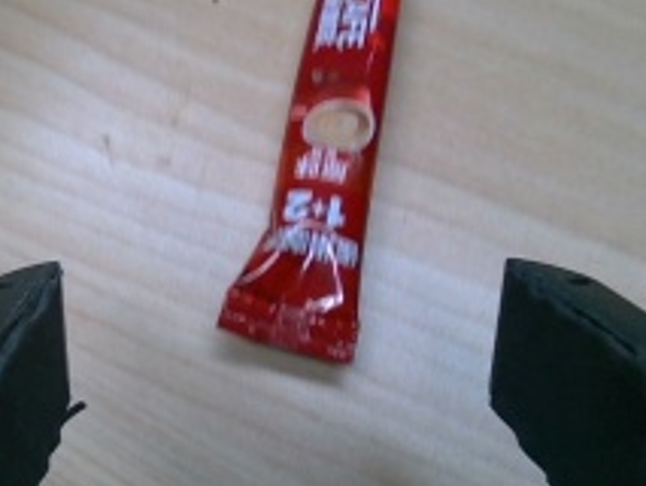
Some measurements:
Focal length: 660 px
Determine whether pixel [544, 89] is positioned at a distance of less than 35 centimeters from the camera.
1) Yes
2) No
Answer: 1
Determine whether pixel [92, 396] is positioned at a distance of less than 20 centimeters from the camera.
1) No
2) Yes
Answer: 2
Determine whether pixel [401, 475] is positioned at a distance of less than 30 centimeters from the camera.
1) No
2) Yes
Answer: 2
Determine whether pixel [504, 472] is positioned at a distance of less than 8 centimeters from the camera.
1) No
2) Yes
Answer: 1
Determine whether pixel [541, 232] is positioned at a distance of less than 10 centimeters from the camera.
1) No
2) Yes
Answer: 1
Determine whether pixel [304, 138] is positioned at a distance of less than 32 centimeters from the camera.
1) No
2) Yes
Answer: 2
